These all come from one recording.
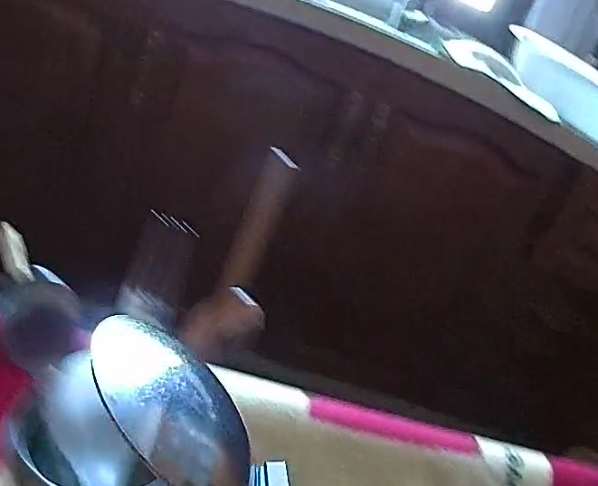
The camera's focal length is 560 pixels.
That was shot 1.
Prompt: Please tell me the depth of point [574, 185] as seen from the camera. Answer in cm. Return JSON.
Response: {"answer_cm": 98.7}

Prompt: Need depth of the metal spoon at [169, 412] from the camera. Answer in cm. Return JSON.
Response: {"answer_cm": 9.5}

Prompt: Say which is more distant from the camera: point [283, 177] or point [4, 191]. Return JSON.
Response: {"answer": "point [4, 191]"}

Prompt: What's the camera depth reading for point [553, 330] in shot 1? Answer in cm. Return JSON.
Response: {"answer_cm": 114.2}

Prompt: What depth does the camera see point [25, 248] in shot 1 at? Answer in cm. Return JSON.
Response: {"answer_cm": 107.9}

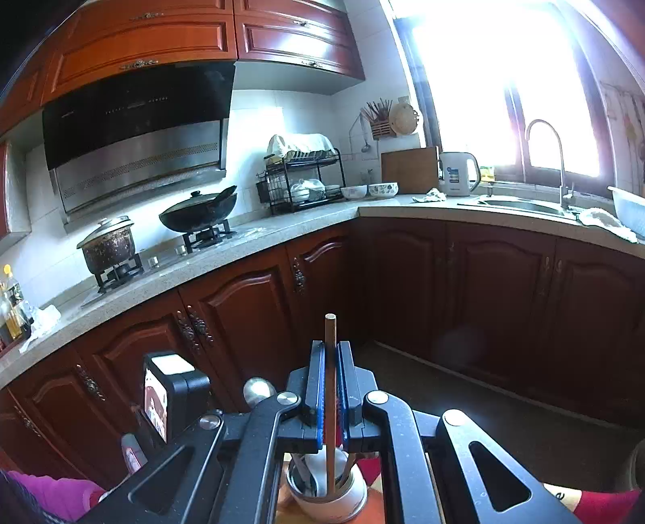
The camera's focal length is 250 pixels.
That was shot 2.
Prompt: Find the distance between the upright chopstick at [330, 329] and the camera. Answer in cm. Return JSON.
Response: {"answer_cm": 11.4}

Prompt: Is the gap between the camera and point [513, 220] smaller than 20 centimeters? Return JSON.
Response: {"answer": false}

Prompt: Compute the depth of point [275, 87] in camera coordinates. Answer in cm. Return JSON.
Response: {"answer_cm": 113.7}

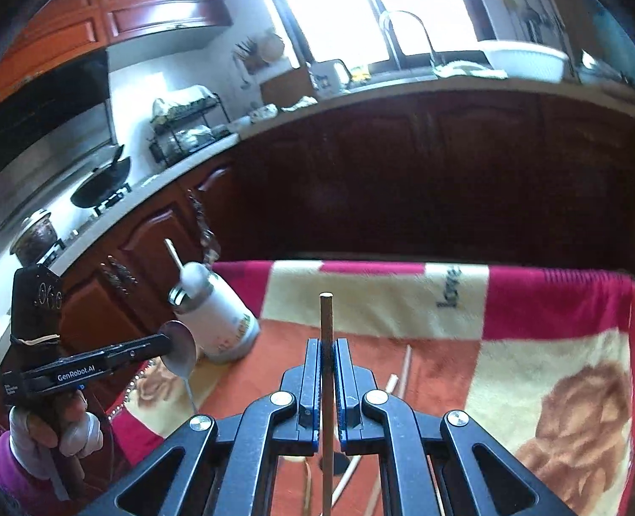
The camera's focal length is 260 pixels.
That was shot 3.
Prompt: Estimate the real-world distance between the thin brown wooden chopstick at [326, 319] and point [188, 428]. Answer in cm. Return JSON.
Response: {"answer_cm": 7.4}

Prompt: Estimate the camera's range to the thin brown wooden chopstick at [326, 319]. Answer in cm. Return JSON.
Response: {"answer_cm": 11.4}

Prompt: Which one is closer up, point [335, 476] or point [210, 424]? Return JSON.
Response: {"answer": "point [210, 424]"}

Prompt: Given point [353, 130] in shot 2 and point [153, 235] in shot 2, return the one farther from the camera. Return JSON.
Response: {"answer": "point [353, 130] in shot 2"}

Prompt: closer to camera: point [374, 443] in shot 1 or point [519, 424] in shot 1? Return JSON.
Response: {"answer": "point [374, 443] in shot 1"}

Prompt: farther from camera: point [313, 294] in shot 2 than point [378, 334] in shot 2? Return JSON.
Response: {"answer": false}

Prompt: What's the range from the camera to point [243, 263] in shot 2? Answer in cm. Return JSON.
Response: {"answer_cm": 76.3}

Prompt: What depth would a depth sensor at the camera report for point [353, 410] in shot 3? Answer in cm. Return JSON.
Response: {"answer_cm": 7.0}

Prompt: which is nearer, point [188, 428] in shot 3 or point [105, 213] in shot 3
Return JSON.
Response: {"answer": "point [188, 428] in shot 3"}

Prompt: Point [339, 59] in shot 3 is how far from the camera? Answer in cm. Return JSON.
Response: {"answer_cm": 104.6}

